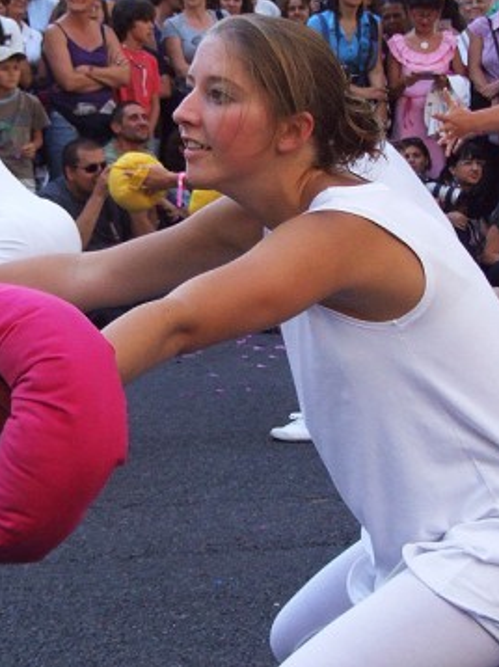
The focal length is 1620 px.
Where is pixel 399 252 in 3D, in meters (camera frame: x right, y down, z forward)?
(0.24, -0.13, 2.58)

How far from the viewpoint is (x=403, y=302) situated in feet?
8.58

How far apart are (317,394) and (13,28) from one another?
8.37m

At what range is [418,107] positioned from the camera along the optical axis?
37.8ft

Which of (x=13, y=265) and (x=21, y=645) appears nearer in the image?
(x=13, y=265)

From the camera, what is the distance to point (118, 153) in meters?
10.3

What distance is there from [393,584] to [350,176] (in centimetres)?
70

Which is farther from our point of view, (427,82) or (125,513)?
(427,82)

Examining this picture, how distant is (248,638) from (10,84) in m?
6.23

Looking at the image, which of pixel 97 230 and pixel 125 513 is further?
pixel 97 230

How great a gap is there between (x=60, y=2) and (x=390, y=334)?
922cm

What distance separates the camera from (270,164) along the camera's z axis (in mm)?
2732

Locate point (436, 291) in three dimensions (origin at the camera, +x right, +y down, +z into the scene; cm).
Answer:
(30, -7, 264)

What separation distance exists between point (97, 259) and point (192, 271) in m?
0.18

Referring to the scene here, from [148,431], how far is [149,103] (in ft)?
12.2

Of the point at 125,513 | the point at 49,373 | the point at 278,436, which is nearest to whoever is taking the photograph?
the point at 49,373

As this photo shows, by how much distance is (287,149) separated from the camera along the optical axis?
273 cm

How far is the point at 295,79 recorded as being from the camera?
8.86 feet

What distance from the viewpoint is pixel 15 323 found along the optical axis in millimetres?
2270

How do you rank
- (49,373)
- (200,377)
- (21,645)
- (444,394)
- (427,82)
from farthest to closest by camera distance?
(427,82)
(200,377)
(21,645)
(444,394)
(49,373)

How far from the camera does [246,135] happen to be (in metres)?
2.68

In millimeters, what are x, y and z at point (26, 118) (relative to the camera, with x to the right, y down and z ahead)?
(-1414, -1364, 10361)

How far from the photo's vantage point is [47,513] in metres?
2.26
